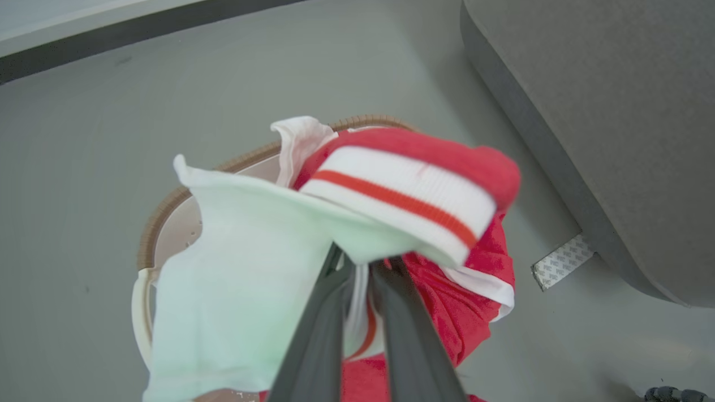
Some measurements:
Prompt: Between the patterned tape strip at [561, 260] and the basket at [158, 214], which is nearer the lens?
Response: The basket is nearer the lens.

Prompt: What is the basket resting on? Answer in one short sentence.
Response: The basket is on the grey floor.

Prompt: Of point [125, 210] and point [191, 38], which is a longer way from the camera?
Response: Point [191, 38] sits farther back.

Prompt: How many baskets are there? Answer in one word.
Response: One

Prompt: Say the depth of point [156, 174]. Roughly is fine.
Response: Its depth is about 0.40 m.

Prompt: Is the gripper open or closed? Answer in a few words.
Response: Closed on some fabric

Prompt: Compute the norm of the vector from the patterned tape strip at [561, 260] to the basket at [158, 214]. Roughly is fine.
Response: It comes to 0.55 m.

